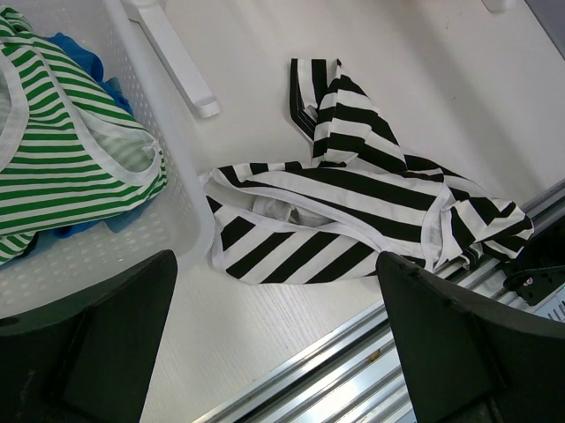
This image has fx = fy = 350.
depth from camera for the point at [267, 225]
14.7 inches

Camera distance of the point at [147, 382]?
4.7 inches

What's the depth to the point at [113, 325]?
3.7 inches

